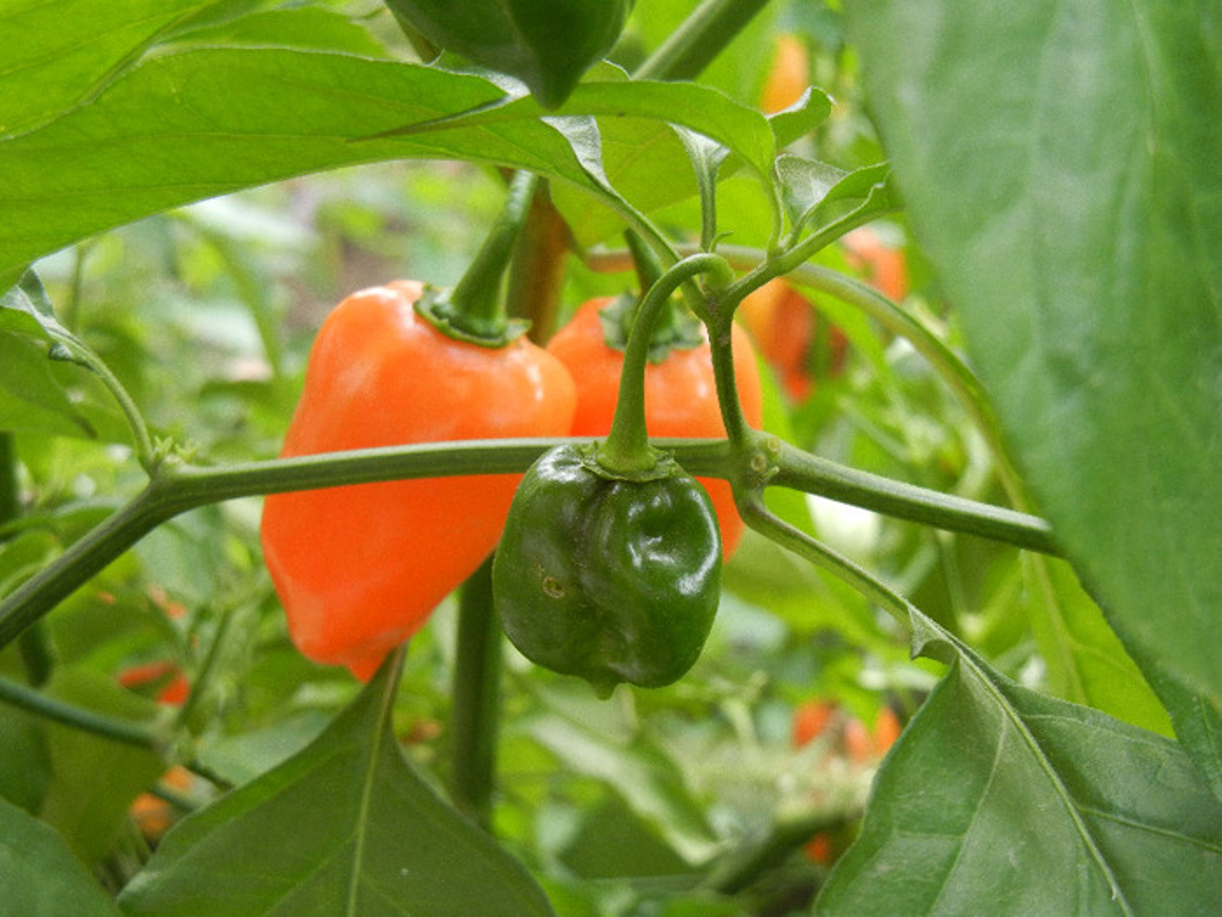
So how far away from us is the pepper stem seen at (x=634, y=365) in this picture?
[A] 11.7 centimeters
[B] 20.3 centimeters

B

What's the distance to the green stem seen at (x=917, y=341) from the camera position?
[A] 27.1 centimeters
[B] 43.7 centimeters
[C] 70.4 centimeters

A

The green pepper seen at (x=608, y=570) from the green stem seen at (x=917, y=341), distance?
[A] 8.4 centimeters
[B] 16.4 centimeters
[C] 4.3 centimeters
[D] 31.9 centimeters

A

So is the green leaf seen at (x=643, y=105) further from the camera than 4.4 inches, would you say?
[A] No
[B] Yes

B

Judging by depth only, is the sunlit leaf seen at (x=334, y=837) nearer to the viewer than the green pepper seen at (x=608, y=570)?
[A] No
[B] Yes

A

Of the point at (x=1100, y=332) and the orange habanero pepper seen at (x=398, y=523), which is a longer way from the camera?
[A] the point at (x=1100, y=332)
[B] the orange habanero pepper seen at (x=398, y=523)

B

